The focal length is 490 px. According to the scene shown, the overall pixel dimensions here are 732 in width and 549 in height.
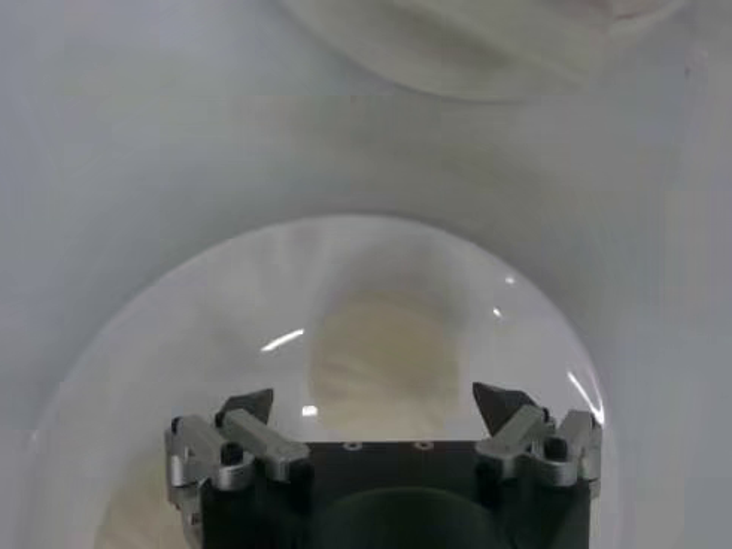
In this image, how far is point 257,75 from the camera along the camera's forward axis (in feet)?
0.841

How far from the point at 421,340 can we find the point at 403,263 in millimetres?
47

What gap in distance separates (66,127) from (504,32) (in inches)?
9.65

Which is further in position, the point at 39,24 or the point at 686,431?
the point at 686,431

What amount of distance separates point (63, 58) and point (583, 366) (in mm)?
311

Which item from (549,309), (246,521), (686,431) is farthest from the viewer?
(686,431)

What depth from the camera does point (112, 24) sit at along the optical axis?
0.780 feet

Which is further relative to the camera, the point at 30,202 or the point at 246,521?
the point at 30,202

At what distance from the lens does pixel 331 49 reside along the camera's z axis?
0.877 ft

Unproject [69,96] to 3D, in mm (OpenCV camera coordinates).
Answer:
(-143, -86, 232)

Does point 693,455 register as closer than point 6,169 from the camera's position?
No

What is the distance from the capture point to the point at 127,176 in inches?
9.41

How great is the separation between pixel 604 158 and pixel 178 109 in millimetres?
255

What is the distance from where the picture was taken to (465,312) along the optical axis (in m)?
0.271

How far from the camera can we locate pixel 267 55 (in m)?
0.258

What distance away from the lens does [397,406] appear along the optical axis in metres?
0.271

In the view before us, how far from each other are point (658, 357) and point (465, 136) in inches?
7.61

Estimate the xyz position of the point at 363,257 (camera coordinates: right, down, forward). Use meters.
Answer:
(-0.002, -0.009, 0.249)

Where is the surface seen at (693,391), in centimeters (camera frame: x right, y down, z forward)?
(22.1, 7.9, 33.3)

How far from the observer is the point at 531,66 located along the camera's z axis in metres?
0.300

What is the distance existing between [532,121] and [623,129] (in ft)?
0.218

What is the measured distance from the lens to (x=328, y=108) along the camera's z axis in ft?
0.876

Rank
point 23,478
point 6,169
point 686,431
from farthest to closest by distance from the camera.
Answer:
point 686,431
point 6,169
point 23,478
